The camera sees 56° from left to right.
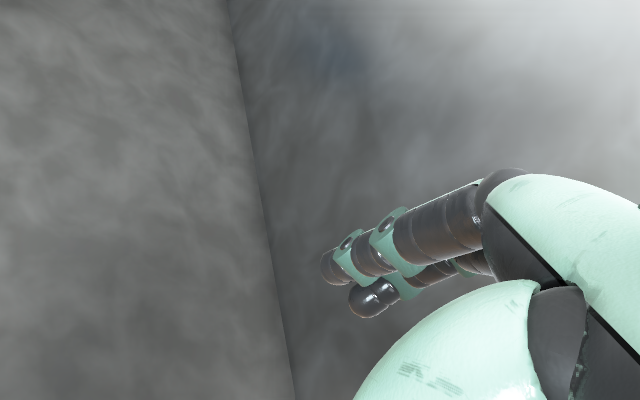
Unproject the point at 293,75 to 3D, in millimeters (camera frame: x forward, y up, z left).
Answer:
(671, 140, 30)

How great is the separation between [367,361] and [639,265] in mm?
468

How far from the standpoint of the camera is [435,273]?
0.170 metres

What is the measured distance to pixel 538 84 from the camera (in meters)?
0.442

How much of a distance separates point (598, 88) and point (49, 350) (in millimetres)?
439

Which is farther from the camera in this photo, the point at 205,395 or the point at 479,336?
the point at 205,395

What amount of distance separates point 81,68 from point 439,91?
1.152 ft

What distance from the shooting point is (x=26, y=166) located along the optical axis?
50.5cm

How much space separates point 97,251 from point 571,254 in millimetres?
488

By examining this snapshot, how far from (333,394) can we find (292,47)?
1.245ft

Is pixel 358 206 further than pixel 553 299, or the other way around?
pixel 358 206

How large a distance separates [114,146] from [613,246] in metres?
0.555

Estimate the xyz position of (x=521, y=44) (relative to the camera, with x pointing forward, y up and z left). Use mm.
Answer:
(459, 120, -155)

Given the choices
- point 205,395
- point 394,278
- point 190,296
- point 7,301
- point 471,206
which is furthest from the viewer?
point 190,296

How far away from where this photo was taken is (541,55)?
0.445 m

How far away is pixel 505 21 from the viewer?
47.3 cm

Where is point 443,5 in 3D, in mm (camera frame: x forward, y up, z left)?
(524, 171, -108)

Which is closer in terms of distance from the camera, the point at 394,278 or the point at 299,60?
the point at 394,278

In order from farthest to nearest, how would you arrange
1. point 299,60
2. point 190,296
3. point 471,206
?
point 299,60
point 190,296
point 471,206

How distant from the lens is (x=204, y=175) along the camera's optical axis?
0.636 m

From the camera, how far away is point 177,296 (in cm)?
54.5

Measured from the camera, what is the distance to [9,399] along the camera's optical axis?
41.6 centimetres

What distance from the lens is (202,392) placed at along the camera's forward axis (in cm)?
51.7
